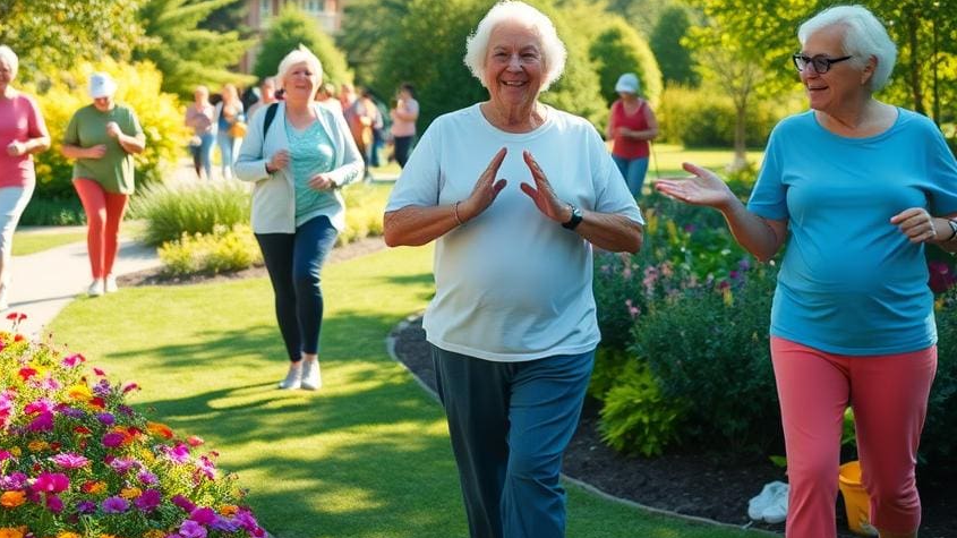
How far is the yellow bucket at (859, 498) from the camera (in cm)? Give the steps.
Endpoints: (846, 462), (864, 535)
Physical span ≈ 31.4 cm
Apparent span = √((864 - 846)² + (535 - 462)²) = 75 px
Focal length ≈ 1230 px
Depth = focal length · physical span / apparent span = 1230 · 31.4 / 75 = 515.0 cm
